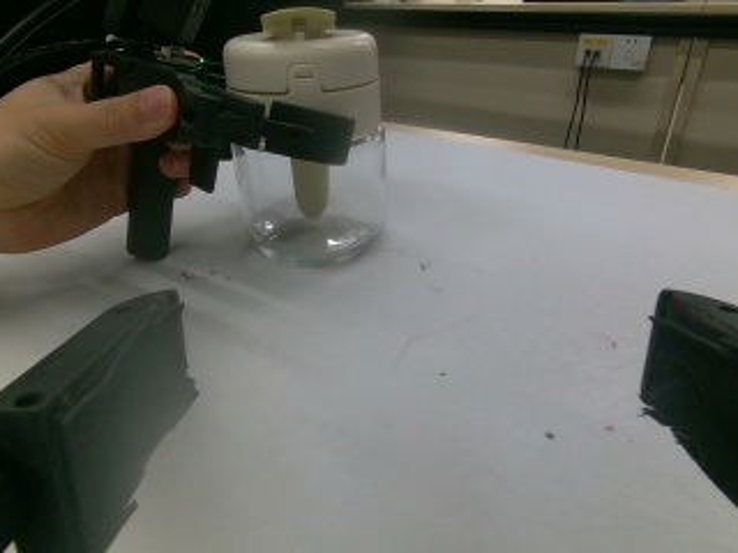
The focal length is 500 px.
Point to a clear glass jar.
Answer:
(307, 197)

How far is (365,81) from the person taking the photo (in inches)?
9.59

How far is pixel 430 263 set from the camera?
0.916 ft

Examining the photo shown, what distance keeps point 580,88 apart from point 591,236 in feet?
4.068

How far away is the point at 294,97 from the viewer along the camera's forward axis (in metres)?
0.232

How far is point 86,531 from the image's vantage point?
61 mm

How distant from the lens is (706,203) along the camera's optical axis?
33.7 centimetres

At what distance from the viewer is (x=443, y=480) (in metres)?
0.161

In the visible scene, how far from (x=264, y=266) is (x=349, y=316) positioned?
2.81 inches

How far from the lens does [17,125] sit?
0.211 metres

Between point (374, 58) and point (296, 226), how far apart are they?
9.3 cm

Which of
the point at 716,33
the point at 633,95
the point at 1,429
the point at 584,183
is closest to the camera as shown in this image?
the point at 1,429

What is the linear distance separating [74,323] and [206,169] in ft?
0.326

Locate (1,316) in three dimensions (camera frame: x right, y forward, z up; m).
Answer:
(-0.183, 0.248, -0.020)

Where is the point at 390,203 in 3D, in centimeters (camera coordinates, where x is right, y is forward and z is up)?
(1.6, 35.4, 5.1)

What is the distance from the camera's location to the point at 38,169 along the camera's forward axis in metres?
0.215

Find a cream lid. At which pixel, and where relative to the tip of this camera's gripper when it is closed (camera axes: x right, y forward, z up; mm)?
(300, 58), offset (-39, 114, 105)

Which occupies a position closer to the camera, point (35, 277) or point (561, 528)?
point (561, 528)

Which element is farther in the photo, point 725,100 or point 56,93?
point 725,100
